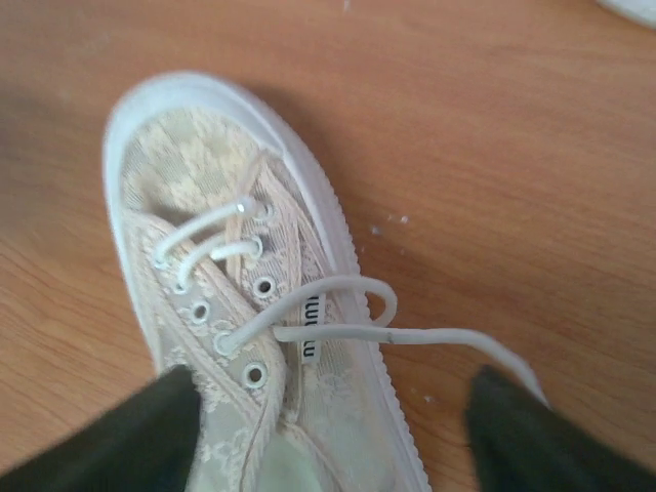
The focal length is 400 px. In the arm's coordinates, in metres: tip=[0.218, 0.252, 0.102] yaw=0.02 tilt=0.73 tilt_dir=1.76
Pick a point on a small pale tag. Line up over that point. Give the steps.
Small pale tag: at (315, 304)
Where the gripper would land: (350, 379)
Gap right in the image ≈ -0.013 m
Gap up in the image ≈ 0.025 m
Image right, in the arm's axes = (cos(yaw), sin(yaw)) = (cos(0.02), sin(0.02)) = (1.000, 0.020)
Image up, in the arm's axes = (-sin(yaw), cos(yaw)) = (-0.020, 1.000)
Move = gap right · image right + gap up · image up = -0.013 · (1.000, 0.020) + 0.025 · (-0.020, 1.000) = (-0.013, 0.025) m
New position = tip + move = (0.218, 0.252) + (-0.013, 0.025) = (0.205, 0.277) m
Length of the move = √((-0.013)² + 0.025²) = 0.028 m
Lined up before the move (within 0.02 m)? 0.028 ≥ 0.02, so no
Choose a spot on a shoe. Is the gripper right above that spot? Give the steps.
Shoe: at (247, 287)
Where the gripper would land: (350, 379)
Gap right in the image ≈ -0.038 m
Gap up in the image ≈ 0.032 m
Image right, in the arm's axes = (cos(yaw), sin(yaw)) = (cos(0.02), sin(0.02)) = (1.000, 0.020)
Image up, in the arm's axes = (-sin(yaw), cos(yaw)) = (-0.020, 1.000)
Move = gap right · image right + gap up · image up = -0.038 · (1.000, 0.020) + 0.032 · (-0.020, 1.000) = (-0.039, 0.031) m
New position = tip + move = (0.218, 0.252) + (-0.039, 0.031) = (0.179, 0.283) m
Length of the move = √((-0.039)² + 0.031²) = 0.050 m
Lined up (within 0.02 m)? 0.050 ≥ 0.02, so no
